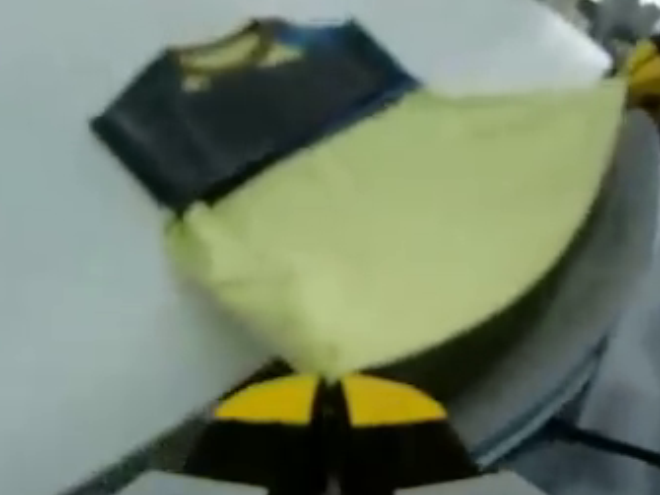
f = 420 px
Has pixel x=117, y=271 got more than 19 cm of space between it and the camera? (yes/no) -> yes
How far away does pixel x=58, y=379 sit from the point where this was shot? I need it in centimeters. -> Looks like 24.8 cm.
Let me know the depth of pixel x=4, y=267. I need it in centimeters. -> 27.1 cm from the camera.
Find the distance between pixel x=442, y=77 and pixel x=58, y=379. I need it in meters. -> My estimate is 0.522 m.
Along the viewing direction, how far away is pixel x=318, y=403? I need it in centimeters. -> Roughly 10.3 cm.
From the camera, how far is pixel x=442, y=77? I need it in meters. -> Pixel x=442, y=77 sits about 0.491 m away.
